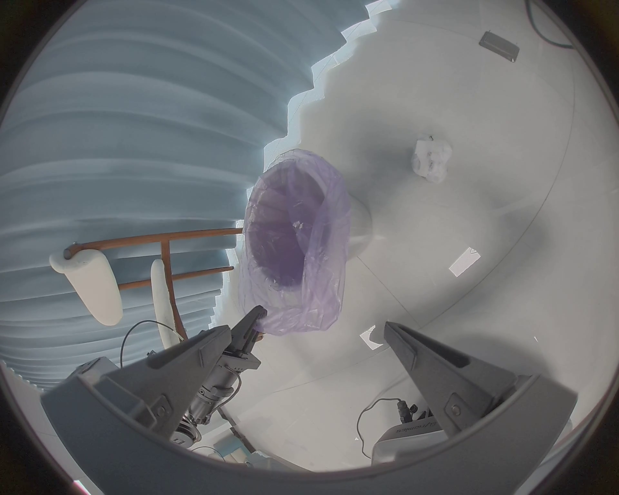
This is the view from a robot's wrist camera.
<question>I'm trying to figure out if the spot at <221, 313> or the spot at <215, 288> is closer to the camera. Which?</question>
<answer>spot at <215, 288></answer>
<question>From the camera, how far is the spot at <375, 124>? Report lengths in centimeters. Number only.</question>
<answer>37.0</answer>
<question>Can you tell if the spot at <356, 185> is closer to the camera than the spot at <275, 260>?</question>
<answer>No</answer>
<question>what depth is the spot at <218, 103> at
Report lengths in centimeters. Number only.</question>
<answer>34.4</answer>
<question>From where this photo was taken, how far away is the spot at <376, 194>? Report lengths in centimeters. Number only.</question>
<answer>40.1</answer>
